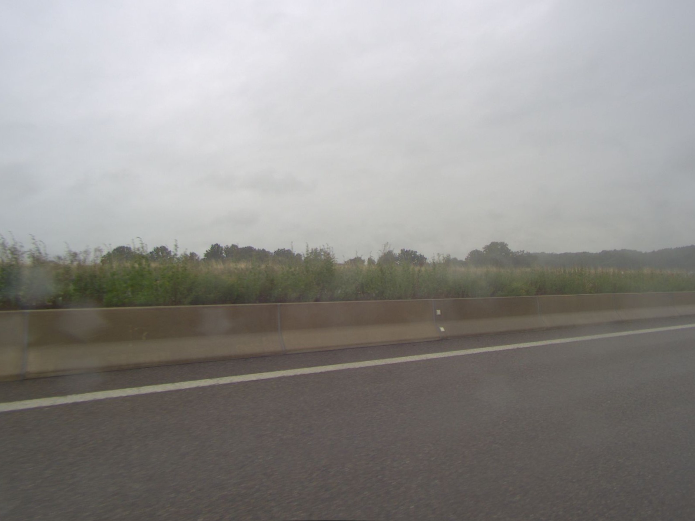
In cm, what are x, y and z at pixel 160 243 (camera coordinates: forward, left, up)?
(716, 319, 28)

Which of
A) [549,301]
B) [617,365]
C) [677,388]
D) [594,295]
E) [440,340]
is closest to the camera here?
[677,388]

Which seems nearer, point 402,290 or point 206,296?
point 206,296

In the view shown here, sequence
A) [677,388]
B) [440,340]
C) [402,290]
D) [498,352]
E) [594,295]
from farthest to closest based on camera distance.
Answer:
[594,295] → [402,290] → [440,340] → [498,352] → [677,388]

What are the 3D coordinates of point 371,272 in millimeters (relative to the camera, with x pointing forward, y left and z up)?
(9188, -502, -239)

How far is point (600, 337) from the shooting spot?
30.7 ft

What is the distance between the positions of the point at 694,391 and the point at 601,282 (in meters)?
8.97

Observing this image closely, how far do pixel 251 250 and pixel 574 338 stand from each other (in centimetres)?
674

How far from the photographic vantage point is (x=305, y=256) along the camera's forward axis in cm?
856

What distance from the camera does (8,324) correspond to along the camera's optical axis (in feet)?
17.0

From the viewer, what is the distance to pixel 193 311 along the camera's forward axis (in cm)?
647

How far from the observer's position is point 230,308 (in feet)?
22.3

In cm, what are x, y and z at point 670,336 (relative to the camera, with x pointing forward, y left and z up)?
(969, -710, -160)

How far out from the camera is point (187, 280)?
6949mm

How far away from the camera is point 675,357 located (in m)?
7.43

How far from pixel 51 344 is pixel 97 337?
54cm

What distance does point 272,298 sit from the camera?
7.47 meters

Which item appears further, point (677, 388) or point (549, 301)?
point (549, 301)

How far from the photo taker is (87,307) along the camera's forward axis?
18.8 ft

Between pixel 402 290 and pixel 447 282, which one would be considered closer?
pixel 402 290

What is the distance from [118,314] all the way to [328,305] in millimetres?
3415

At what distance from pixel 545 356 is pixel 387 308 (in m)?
2.84

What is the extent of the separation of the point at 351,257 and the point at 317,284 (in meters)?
1.50
